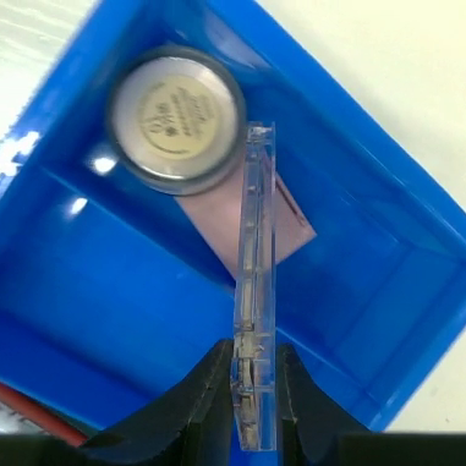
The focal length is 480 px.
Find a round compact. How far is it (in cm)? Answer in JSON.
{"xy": [177, 110], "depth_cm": 20.5}
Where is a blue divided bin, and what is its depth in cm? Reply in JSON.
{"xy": [87, 302], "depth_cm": 25.0}
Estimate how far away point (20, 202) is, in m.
0.199
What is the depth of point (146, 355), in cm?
26.7
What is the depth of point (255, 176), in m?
0.172
